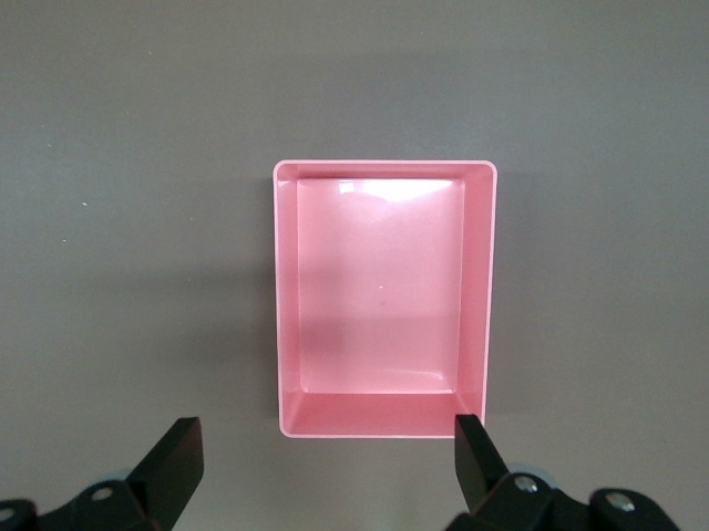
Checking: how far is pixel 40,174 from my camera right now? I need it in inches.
About 22.1 inches.

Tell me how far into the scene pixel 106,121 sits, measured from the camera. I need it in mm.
About 550 millimeters from the camera.

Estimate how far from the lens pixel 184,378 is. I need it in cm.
It's about 59.7 centimeters away.

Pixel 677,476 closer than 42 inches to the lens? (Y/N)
Y.

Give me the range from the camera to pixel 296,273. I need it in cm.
57.0 centimeters from the camera.

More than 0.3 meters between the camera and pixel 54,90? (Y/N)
Y.

